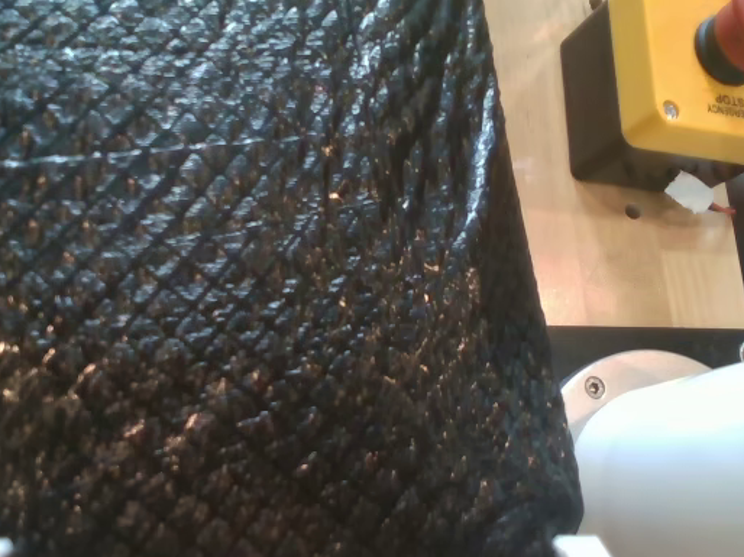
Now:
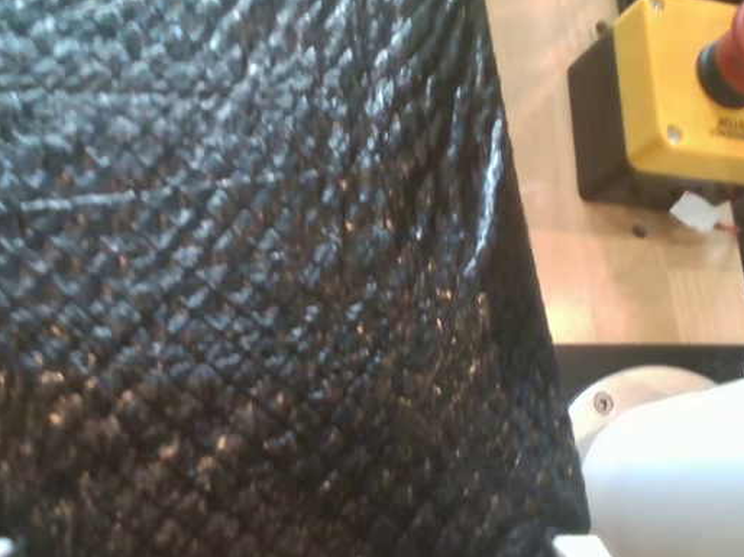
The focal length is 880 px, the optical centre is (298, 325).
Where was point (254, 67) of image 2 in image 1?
[232, 24]
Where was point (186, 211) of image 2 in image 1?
[156, 176]
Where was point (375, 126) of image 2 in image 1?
[361, 91]
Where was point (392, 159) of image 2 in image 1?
[379, 126]
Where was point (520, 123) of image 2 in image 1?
[511, 96]
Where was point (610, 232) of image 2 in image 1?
[602, 212]
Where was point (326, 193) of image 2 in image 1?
[307, 159]
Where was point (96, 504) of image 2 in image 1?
[52, 485]
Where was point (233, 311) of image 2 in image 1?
[206, 282]
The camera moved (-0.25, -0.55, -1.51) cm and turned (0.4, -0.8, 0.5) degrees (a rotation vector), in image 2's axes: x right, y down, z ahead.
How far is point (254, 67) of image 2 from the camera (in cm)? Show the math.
Match in image 1: (232, 24)
Lens distortion: small
Corrected for the turn = (232, 24) rotated by (-0.4, 0.8, -0.5) degrees = (242, 32)
Shift in y = 32 - 67 = -35 px
Pixels from centre = 32 - 325 = -293 px
Depth = (focal length * move down - pixels from centre * move ahead) / shift = (880 * (-0.55) - (-293) * (-1.51)) / (-35) = (-484 - 442.43) / (-35) = -926.43 / (-35) = 26.5 cm
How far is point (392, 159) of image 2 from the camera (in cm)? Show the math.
Match in image 1: (379, 126)
Lens distortion: small
Corrected for the turn = (379, 126) rotated by (-0.4, 0.8, -0.5) degrees = (390, 131)
Shift in y = 131 - 159 = -28 px
Pixels from centre = 131 - 325 = -194 px
Depth = (focal length * move down - pixels from centre * move ahead) / shift = (880 * (-0.55) - (-194) * (-1.51)) / (-28) = (-484 - 292.94) / (-28) = -776.94 / (-28) = 27.7 cm
